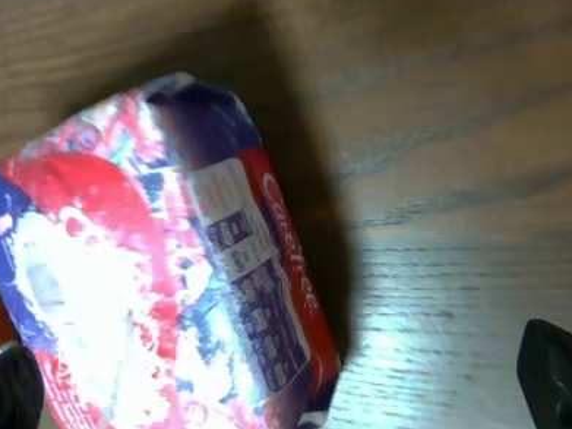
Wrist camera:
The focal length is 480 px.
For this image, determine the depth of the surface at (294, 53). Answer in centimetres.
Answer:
16.7 centimetres
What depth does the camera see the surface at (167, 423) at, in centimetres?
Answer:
16.3 centimetres
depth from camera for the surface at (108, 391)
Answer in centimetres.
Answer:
17.2 centimetres
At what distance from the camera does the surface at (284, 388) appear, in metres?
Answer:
0.150 metres
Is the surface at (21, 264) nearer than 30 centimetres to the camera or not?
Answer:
yep
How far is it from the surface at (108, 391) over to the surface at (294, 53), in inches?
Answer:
5.5 inches
